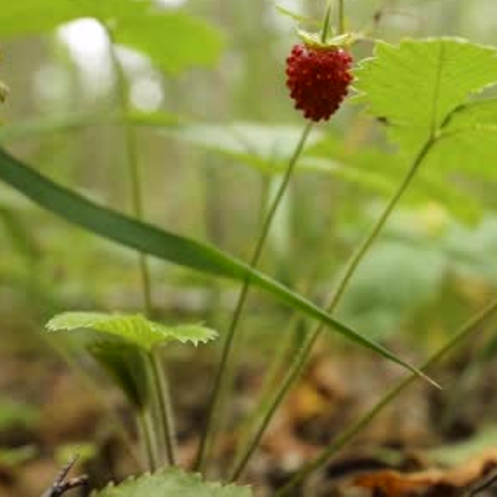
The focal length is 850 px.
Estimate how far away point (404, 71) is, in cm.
14.8
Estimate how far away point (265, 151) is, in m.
0.211
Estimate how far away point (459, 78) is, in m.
0.148
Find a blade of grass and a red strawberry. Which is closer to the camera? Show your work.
Blade of grass: at (154, 238), depth ≈ 17.0 cm
Red strawberry: at (317, 80), depth ≈ 14.5 cm
Depths: 14.5 < 17.0
Closer: red strawberry
